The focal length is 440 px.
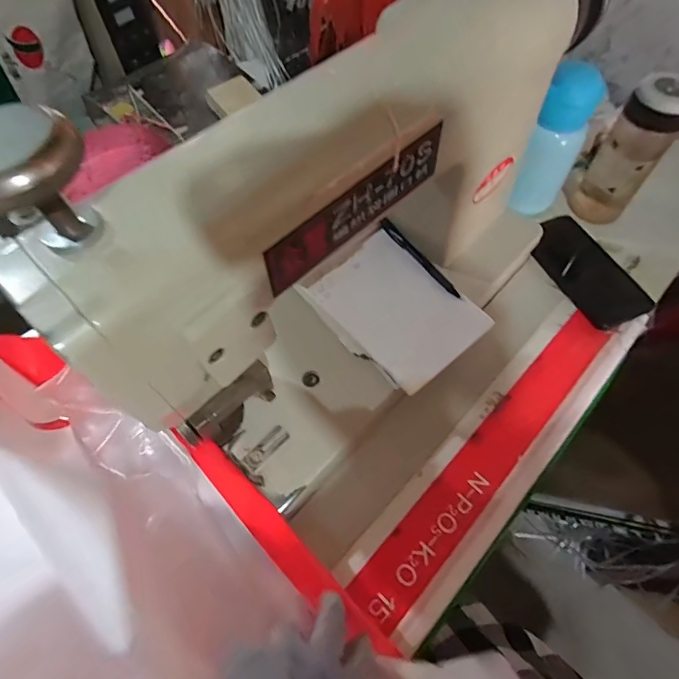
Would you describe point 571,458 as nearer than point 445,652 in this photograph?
No

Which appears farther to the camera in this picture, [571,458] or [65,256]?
[571,458]

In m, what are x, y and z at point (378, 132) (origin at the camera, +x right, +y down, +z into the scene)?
(0.024, -0.127, 0.269)

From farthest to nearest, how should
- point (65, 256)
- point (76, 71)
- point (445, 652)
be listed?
1. point (76, 71)
2. point (445, 652)
3. point (65, 256)

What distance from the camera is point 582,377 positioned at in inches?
20.22

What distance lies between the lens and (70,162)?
18.1cm

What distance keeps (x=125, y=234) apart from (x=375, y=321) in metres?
0.287

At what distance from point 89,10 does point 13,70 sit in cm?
26.5

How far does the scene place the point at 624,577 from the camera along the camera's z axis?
85.9cm

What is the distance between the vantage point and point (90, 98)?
1.257 m

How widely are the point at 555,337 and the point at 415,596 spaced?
317 mm

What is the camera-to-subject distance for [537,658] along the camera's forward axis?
47.5cm

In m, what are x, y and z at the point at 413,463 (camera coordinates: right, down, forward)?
(0.073, 0.123, 0.436)

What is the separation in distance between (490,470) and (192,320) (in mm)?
340

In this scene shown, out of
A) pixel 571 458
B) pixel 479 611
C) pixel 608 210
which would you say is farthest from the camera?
pixel 571 458

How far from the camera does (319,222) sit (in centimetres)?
27.2

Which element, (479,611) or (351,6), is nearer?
(479,611)

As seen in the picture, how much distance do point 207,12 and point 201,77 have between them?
0.180 metres

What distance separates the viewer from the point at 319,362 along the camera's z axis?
47.9cm

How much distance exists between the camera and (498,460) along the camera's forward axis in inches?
17.61

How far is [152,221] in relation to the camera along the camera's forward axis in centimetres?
21.6

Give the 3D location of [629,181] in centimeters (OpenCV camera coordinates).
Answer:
(36.1, -19.7, 55.1)

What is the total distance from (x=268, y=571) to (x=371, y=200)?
0.303m
